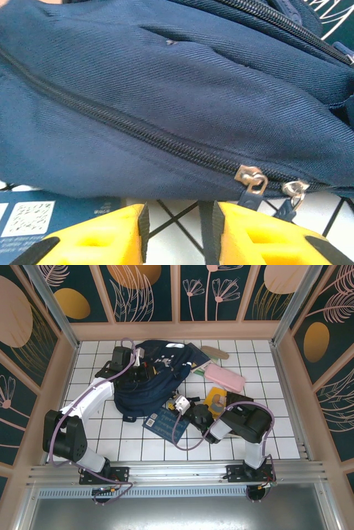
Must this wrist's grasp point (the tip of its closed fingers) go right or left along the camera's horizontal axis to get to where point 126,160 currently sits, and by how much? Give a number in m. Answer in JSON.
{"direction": "left", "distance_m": 0.028}

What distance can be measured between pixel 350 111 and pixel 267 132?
0.144ft

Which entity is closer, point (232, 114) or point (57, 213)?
point (232, 114)

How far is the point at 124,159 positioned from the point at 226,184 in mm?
53

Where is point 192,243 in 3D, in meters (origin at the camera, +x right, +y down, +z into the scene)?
(0.013, 0.090, 0.179)

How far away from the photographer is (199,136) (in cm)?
10.4

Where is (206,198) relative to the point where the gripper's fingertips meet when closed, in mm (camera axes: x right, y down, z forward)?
(14, 1, 27)

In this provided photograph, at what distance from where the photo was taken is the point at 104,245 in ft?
0.237

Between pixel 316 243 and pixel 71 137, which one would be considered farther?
pixel 71 137

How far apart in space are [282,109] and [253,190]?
0.043 m

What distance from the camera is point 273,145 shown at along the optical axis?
10.4cm

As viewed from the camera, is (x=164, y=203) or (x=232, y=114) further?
(x=164, y=203)

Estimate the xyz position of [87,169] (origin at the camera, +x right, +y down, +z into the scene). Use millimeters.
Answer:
(-47, 18, 115)

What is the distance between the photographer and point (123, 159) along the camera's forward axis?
111 mm

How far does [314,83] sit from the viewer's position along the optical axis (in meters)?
0.106

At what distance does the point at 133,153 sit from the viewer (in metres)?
0.110

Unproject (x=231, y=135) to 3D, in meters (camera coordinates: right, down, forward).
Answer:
(0.025, 0.000, 0.103)

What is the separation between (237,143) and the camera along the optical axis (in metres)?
0.105

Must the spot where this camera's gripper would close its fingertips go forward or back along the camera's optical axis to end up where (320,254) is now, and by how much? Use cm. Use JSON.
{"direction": "back", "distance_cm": 3.8}

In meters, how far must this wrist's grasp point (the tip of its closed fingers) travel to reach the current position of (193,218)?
0.114

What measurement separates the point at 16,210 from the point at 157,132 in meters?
0.129

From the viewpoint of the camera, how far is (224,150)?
10.7 cm

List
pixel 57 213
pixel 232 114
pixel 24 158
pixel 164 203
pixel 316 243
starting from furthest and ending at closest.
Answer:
pixel 164 203 → pixel 57 213 → pixel 24 158 → pixel 232 114 → pixel 316 243

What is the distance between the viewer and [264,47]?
101 millimetres

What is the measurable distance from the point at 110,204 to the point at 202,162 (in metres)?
0.103

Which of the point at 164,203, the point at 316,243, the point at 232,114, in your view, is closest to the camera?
the point at 316,243

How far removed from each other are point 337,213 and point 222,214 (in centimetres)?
24.3
